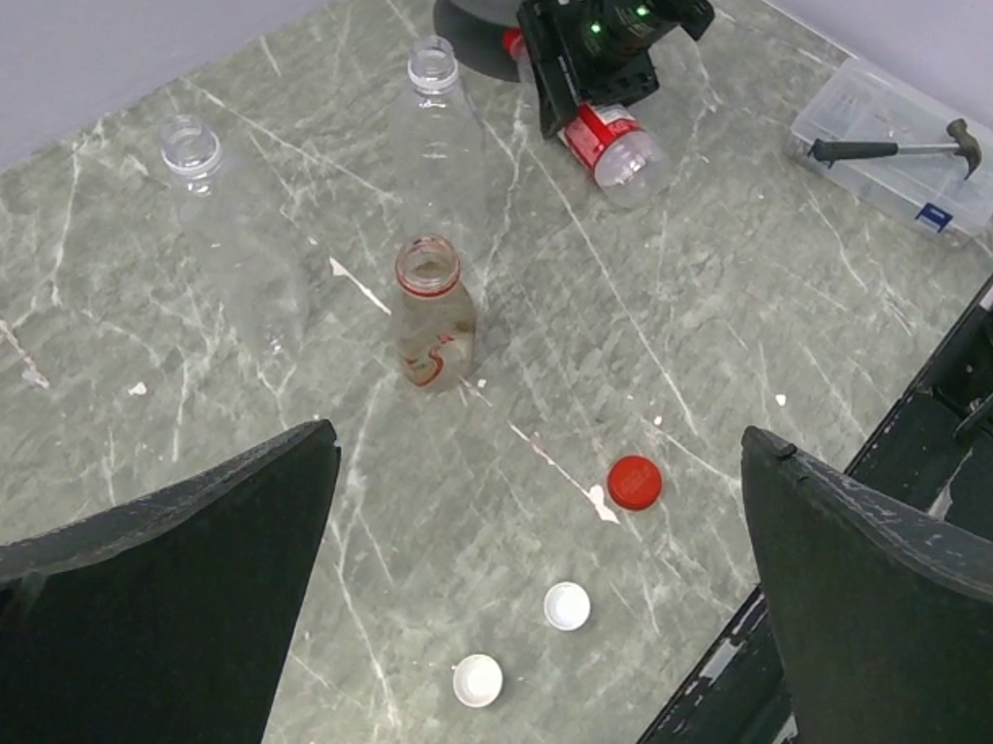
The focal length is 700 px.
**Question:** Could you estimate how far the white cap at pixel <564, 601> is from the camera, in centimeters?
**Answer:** 47.4

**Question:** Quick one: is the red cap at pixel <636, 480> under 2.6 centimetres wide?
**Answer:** No

